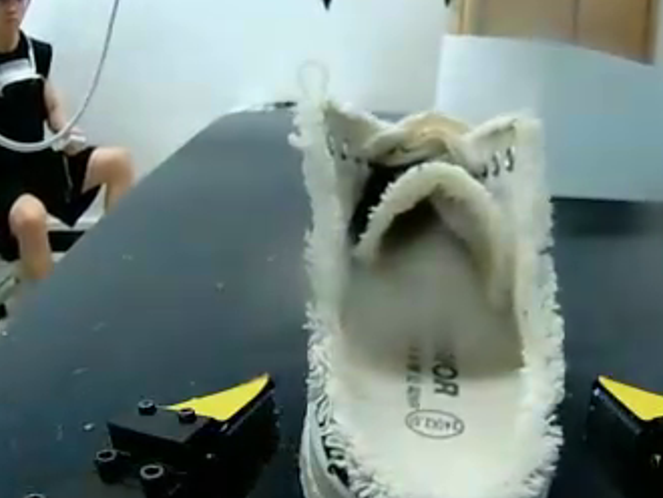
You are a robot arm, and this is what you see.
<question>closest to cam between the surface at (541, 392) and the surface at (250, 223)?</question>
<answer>Pretty sure it's the surface at (541, 392).</answer>
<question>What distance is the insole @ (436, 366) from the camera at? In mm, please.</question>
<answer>Roughly 134 mm from the viewpoint.</answer>
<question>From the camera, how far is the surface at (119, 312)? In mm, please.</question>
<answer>I'd say 208 mm.</answer>
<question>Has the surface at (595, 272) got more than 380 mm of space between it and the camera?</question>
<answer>No.</answer>
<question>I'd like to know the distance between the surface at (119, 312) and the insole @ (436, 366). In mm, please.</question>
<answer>That's roughly 167 mm.</answer>
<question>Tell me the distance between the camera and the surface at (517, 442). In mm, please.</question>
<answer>I'd estimate 85 mm.</answer>
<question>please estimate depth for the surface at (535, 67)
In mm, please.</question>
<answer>The camera is 311 mm from the surface at (535, 67).</answer>
